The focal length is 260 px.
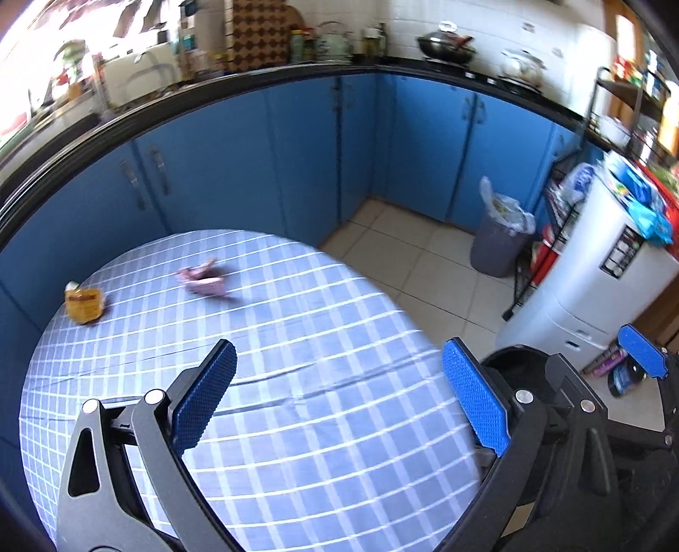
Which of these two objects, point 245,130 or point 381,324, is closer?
point 381,324

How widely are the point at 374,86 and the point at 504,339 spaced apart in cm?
120.8

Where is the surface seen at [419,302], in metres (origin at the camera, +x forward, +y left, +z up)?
(1.010, -0.324, -0.121)

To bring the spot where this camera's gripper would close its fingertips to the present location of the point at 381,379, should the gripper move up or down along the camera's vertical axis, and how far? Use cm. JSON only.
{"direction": "down", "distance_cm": 5.6}

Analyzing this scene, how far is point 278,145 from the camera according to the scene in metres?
0.689

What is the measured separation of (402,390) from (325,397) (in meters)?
0.064

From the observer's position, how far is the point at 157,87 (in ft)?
1.864

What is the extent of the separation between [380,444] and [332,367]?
7.9 centimetres

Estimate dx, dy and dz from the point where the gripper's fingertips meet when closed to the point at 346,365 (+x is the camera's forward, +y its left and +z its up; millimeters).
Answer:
(87, -6, -46)

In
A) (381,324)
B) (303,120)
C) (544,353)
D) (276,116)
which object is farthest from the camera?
(303,120)

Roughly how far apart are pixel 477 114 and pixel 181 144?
1.108 metres

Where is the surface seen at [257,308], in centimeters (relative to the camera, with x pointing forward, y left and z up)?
(25.6, 8.3, -3.6)

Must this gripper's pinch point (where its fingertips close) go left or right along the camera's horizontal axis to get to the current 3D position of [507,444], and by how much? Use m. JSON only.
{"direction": "right", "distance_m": 0.047}

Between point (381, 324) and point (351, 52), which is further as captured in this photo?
point (351, 52)

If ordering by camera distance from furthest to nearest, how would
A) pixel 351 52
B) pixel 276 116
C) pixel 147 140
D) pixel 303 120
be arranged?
pixel 351 52
pixel 303 120
pixel 276 116
pixel 147 140

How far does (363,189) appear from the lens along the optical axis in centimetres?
135.9

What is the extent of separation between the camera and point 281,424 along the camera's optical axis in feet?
0.591

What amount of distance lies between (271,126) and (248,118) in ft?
0.289

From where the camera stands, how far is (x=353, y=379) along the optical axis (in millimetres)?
208

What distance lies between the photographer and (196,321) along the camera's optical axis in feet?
0.795

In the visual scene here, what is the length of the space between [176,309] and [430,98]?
47.79 inches

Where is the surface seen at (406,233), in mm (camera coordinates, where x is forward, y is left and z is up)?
(1304, -348, 202)

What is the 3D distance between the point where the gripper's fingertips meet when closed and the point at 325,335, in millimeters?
110

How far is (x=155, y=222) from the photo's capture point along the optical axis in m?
0.450

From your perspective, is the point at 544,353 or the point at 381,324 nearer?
the point at 381,324

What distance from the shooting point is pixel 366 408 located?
0.191 metres

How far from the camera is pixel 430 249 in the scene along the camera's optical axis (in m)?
1.224
